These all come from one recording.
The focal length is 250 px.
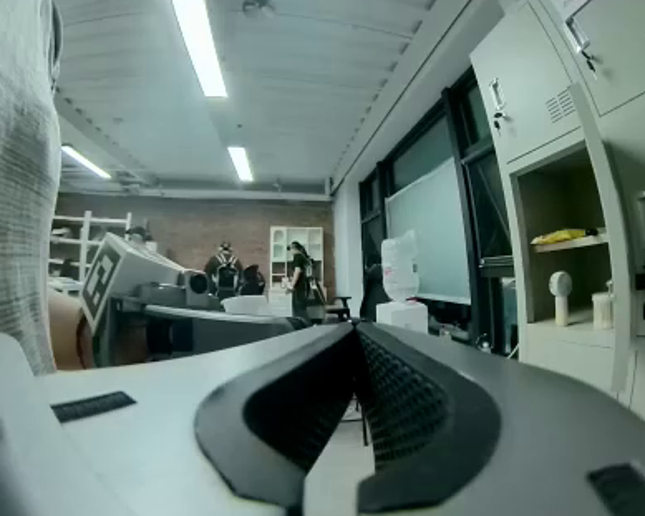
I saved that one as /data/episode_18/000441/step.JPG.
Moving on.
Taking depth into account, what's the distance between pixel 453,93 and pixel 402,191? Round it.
Roughly 1.4 m in a straight line.
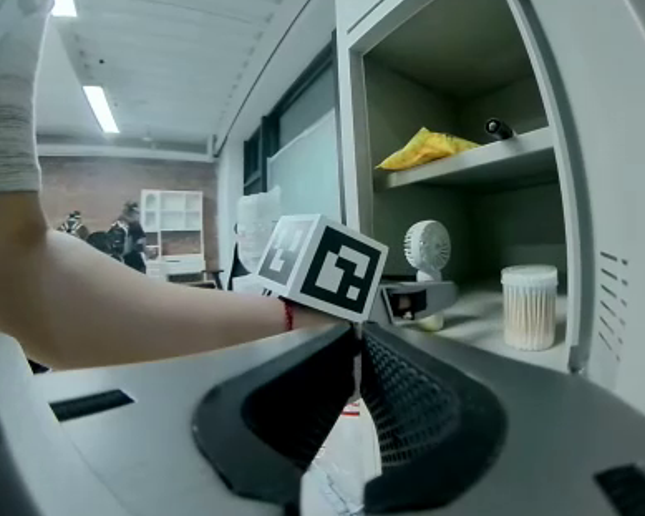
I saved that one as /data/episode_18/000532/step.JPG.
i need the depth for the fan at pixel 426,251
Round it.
Close to 0.3 m.
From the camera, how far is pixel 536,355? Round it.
It's about 0.2 m away.
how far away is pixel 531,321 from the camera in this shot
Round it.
Around 0.2 m.
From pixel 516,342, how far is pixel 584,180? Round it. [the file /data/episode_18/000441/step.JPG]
Roughly 1.4 m in a straight line.
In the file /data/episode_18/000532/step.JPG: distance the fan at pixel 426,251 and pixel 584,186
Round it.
Estimated: 0.2 m.
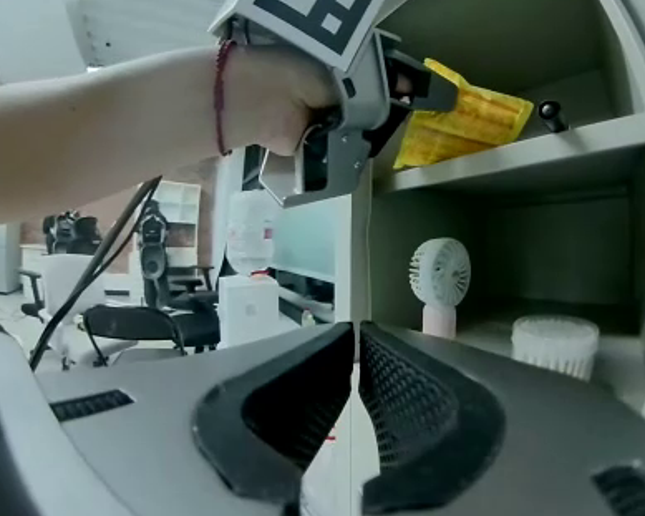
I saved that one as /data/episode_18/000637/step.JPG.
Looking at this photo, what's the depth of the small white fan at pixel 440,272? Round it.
I'd say 0.2 m.
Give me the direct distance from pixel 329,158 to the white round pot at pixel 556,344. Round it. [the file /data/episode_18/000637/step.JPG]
Just about 0.2 m.
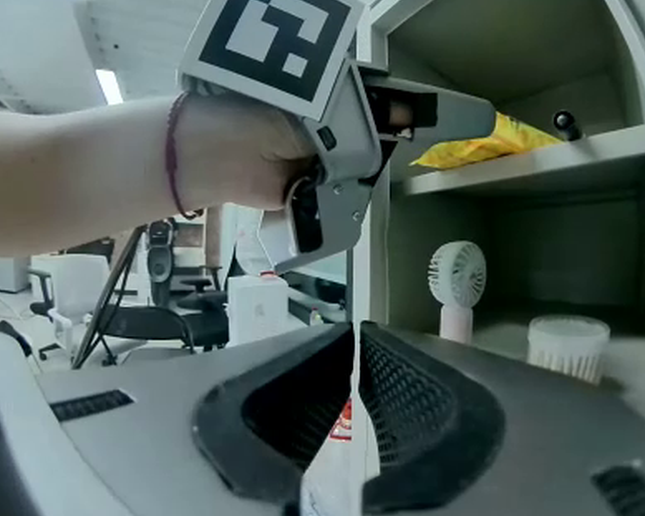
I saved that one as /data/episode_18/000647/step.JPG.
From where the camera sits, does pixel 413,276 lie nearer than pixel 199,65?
nope
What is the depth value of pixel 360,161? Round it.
Roughly 0.1 m.
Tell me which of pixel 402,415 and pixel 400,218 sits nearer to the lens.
Pixel 402,415.
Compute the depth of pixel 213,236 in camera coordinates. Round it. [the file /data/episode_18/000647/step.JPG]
4.2 m, roughly.
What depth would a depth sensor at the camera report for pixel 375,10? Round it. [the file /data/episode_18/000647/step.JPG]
Somewhere near 0.2 m.
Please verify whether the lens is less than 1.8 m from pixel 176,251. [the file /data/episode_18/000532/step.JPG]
nope
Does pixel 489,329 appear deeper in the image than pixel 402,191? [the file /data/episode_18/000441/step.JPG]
nope
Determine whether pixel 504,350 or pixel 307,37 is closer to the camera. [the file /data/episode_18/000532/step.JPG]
Pixel 504,350 is in front.
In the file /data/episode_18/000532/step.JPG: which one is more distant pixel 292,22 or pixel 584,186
That's pixel 292,22.
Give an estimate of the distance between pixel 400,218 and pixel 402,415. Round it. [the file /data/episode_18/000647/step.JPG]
Roughly 0.3 m.
